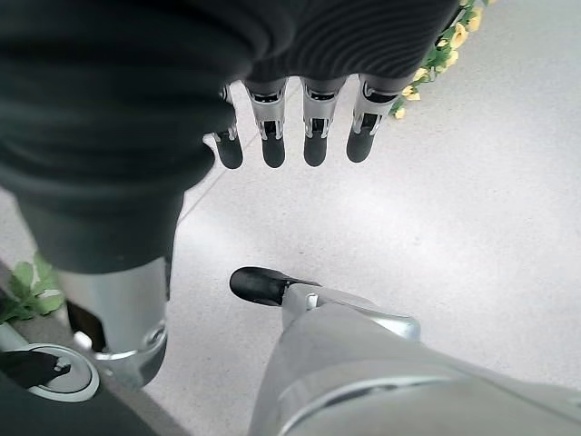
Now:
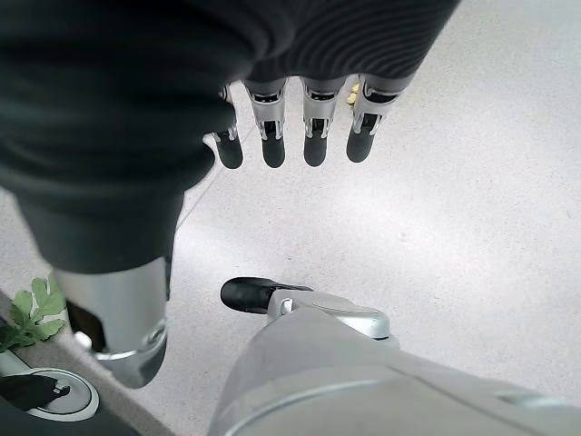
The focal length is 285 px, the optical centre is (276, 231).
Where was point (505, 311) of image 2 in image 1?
[507, 321]
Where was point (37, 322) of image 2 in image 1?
[38, 296]
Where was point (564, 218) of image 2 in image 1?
[573, 236]
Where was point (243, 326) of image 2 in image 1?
[249, 316]
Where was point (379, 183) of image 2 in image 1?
[398, 183]
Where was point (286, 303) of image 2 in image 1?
[311, 298]
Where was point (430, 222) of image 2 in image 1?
[445, 228]
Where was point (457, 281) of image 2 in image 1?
[465, 288]
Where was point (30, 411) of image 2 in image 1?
[31, 390]
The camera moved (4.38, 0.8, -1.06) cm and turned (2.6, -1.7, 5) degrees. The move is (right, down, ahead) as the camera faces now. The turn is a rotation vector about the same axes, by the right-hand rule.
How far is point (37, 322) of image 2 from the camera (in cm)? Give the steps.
Match in image 1: (38, 296)
Lens distortion: small
With the camera's turn undone = (38, 296) rotated by (-2.6, 1.7, -5) degrees = (56, 328)
Disparity in x = 56 - 37 = 19 px
Pixels from centre = 56 - 276 = -220 px
Depth = (focal length * move right - pixels from centre * move ahead) / disparity = (285 * 4.38 - (-220) * (-1.06)) / 19 = (1248.3 - 233.2) / 19 = 1015.1 / 19 = 53.4 cm
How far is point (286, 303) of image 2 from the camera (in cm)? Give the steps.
Match in image 1: (311, 298)
Lens distortion: small
With the camera's turn undone = (311, 298) rotated by (-2.6, 1.7, -5) degrees = (326, 308)
Disparity in x = 326 - 286 = 40 px
Pixels from centre = 326 - 276 = 50 px
Depth = (focal length * move right - pixels from centre * move ahead) / disparity = (285 * 4.38 - 50 * (-1.06)) / 40 = (1248.3 - (-53)) / 40 = 1301.3 / 40 = 32.5 cm
